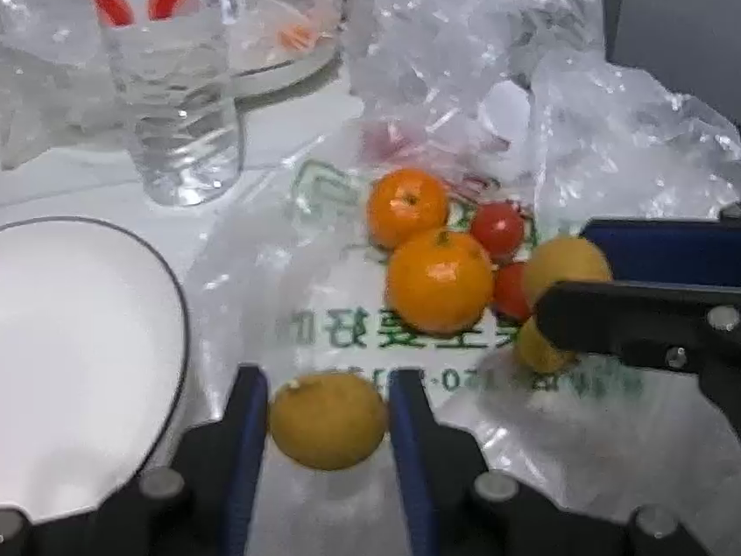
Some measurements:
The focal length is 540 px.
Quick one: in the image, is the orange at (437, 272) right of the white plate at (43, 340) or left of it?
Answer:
right
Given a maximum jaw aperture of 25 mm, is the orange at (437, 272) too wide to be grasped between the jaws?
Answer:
yes
